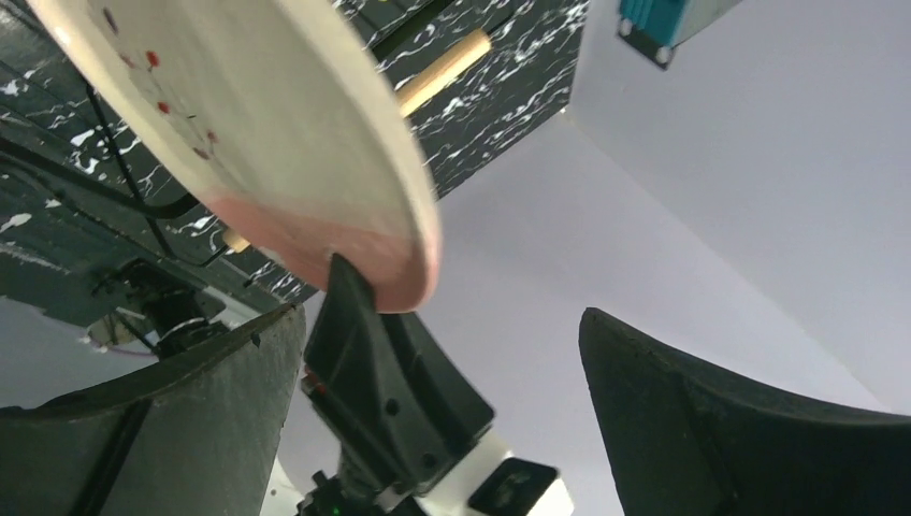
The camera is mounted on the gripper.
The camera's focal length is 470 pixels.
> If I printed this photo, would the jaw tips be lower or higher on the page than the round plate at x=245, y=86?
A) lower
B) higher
A) lower
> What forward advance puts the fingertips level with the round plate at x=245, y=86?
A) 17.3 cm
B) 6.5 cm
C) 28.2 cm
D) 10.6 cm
B) 6.5 cm
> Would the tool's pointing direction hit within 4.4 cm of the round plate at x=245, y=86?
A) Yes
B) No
B) No
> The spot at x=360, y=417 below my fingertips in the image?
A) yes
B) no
A) yes
